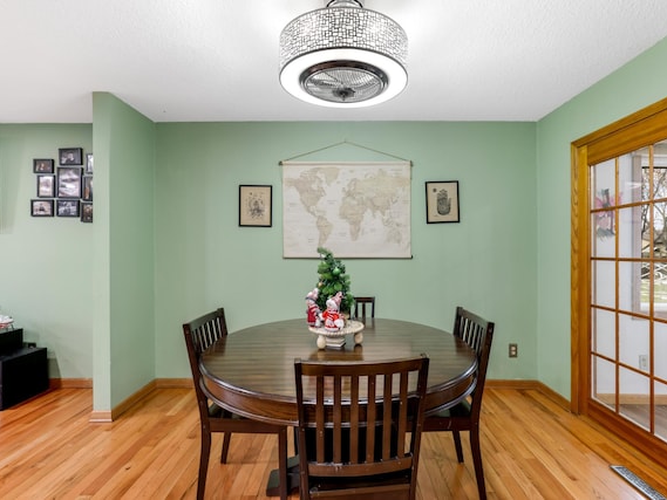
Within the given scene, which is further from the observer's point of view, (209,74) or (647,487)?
(209,74)

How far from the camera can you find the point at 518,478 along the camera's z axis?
2.03 m

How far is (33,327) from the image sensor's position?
11.4 feet

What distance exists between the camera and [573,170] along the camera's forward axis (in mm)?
2903

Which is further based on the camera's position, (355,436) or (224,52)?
(224,52)

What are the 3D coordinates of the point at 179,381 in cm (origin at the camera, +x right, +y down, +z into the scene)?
(-144, 123, 343)

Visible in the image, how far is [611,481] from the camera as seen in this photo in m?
2.00

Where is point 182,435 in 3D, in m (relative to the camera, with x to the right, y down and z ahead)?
(-1.06, 1.30, 2.56)

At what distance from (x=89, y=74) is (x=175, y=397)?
2.61 m

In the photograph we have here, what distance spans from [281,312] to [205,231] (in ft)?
3.45

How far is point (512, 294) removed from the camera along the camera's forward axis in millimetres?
3403

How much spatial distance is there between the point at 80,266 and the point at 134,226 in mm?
874

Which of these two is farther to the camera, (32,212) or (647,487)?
(32,212)

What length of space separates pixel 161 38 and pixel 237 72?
521 millimetres

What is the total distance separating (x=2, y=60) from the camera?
234 centimetres

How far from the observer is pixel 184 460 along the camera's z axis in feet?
7.37

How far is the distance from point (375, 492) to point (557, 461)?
1546 millimetres

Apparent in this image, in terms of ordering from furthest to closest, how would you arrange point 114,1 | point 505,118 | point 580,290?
point 505,118
point 580,290
point 114,1

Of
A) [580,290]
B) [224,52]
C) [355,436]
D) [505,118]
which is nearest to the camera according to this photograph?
[355,436]

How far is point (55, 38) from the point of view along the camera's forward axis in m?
2.10

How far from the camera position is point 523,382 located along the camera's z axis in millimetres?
3377

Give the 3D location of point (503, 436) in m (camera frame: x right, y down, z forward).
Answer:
(1.17, 1.28, 2.50)

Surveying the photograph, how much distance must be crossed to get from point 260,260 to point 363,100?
6.42 feet
